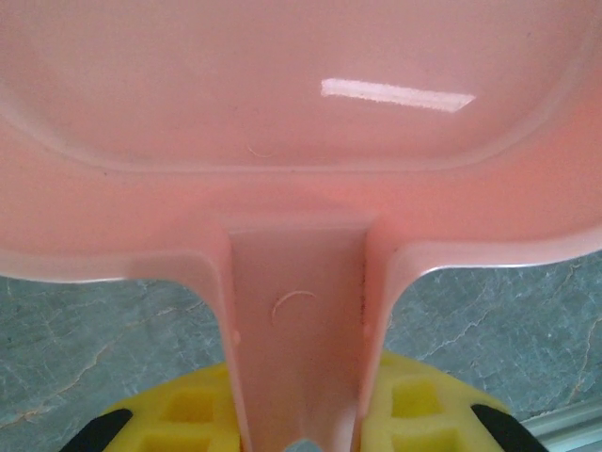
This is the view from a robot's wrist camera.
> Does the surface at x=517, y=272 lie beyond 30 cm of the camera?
yes
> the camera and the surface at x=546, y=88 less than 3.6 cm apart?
no
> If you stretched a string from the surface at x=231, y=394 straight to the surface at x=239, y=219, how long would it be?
My estimate is 3.2 cm.
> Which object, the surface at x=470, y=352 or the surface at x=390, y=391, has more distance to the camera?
The surface at x=470, y=352, I'd say.
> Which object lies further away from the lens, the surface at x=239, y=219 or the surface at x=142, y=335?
I'd go with the surface at x=142, y=335.
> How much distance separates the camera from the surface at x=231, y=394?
Roughly 6.7 cm.
